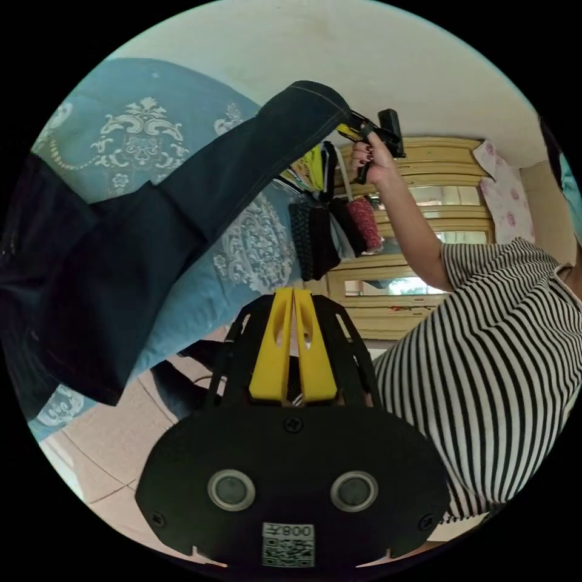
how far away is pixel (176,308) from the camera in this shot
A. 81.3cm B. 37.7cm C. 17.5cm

B

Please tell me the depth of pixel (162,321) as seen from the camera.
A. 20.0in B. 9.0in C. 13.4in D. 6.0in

C

